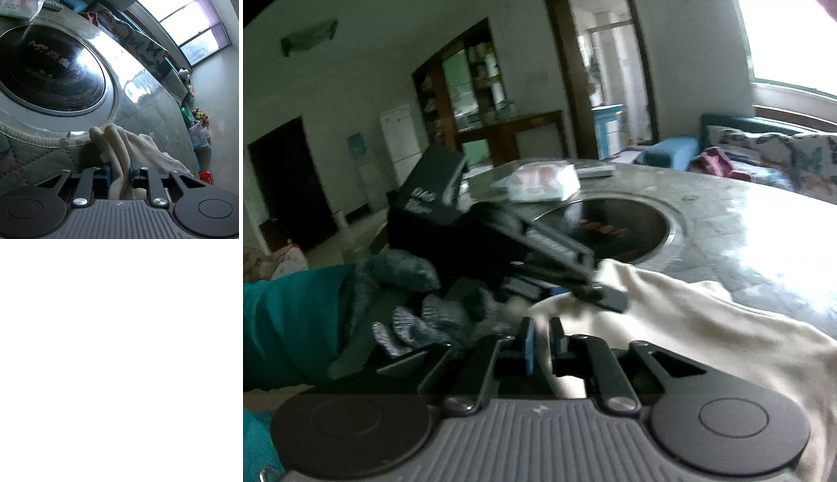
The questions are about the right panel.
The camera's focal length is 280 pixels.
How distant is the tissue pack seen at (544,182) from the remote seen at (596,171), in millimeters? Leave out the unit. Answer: 180
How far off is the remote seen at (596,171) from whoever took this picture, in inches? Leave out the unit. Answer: 24.8
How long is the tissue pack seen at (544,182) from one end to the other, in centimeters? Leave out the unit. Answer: 15.3
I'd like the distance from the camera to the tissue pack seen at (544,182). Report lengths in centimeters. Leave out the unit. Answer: 52.0
